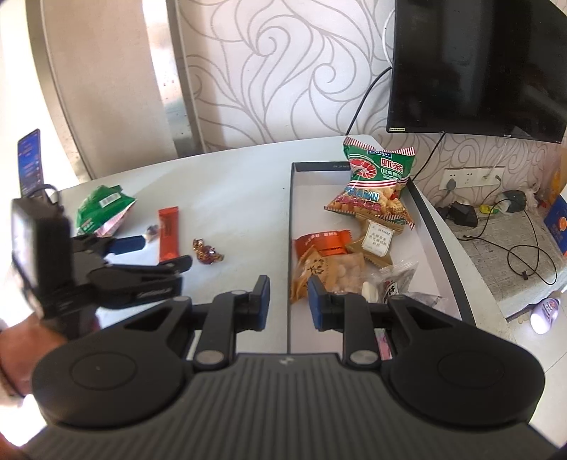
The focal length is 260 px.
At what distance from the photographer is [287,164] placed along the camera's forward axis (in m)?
0.463

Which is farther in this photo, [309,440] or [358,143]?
[358,143]

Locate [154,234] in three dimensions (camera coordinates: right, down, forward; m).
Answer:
(-0.192, 0.023, 0.345)

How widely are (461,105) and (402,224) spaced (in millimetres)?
483

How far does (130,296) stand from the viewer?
17.9 cm

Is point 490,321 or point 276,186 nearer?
point 490,321

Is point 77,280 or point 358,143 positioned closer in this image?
point 77,280

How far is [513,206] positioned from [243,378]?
1.240 meters

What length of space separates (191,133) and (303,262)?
439mm

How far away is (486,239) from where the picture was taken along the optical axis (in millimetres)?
757

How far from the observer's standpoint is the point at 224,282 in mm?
288

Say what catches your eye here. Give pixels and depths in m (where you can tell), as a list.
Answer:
- wall socket [471, 176]: 0.784 m
- phone [30, 161]
- TV [475, 63]: 0.440 m
- dark tray [291, 255]: 0.280 m
- prawn cracker bag [375, 184]: 0.302 m

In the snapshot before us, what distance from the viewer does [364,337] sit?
65mm

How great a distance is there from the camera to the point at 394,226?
0.298 metres

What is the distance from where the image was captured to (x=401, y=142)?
683 millimetres

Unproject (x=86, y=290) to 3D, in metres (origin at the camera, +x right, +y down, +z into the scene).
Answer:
(-0.155, 0.055, 0.154)

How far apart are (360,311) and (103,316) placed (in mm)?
318

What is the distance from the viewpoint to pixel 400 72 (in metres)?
0.468
